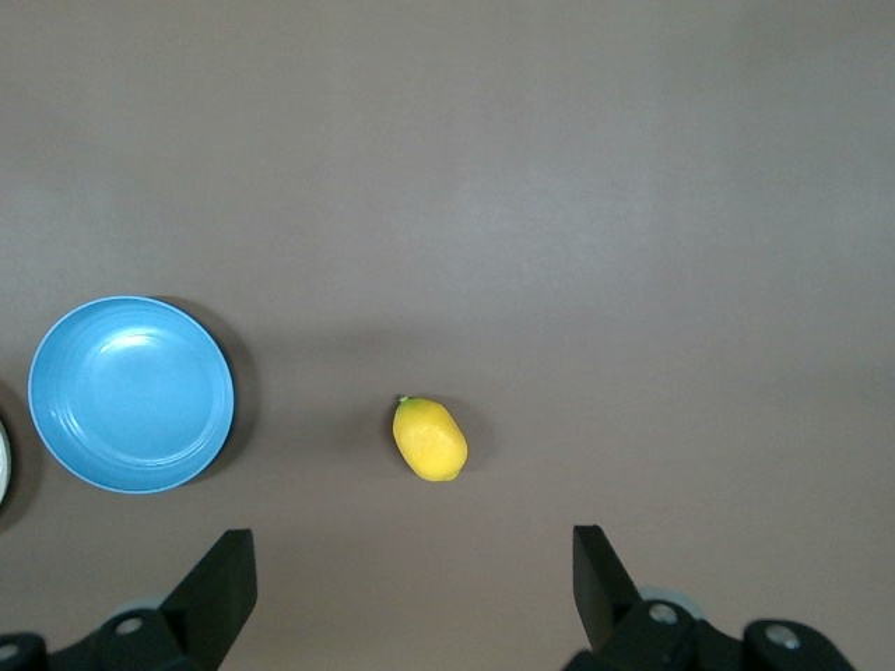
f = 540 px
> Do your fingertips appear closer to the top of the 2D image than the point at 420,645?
Yes.
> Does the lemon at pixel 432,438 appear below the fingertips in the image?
No.
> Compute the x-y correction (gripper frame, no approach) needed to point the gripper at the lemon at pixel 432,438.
Left: 0.3 cm, down: 7.2 cm.
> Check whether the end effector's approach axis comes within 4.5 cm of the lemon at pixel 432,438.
No.
